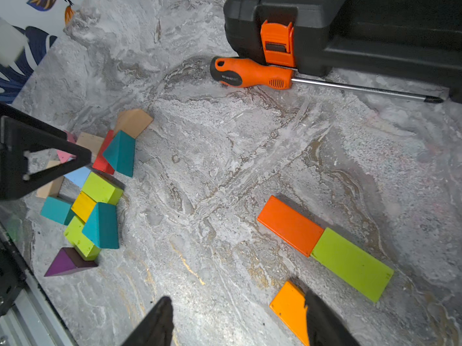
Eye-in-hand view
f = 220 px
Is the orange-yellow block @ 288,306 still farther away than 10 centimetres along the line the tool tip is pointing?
No

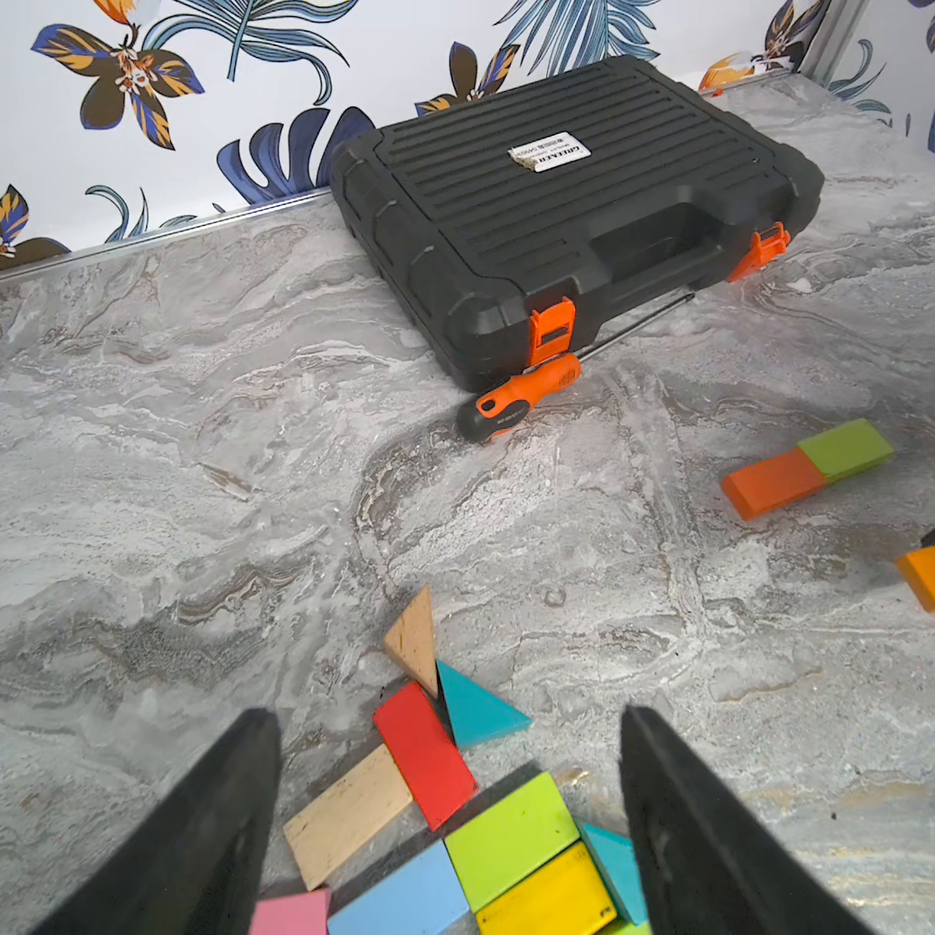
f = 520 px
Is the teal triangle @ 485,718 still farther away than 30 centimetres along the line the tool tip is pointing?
No

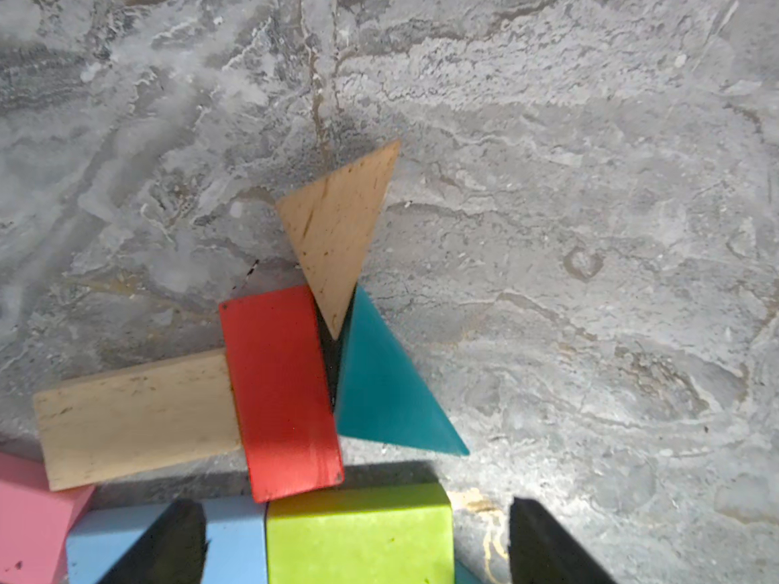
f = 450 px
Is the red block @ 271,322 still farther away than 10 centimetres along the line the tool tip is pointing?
No

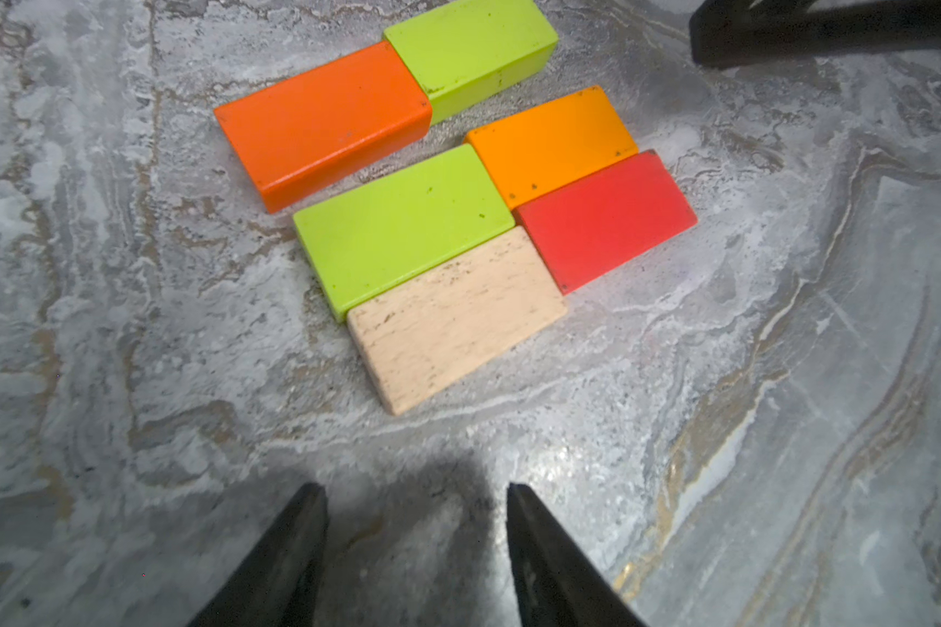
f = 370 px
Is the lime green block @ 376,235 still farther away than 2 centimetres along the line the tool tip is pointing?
Yes

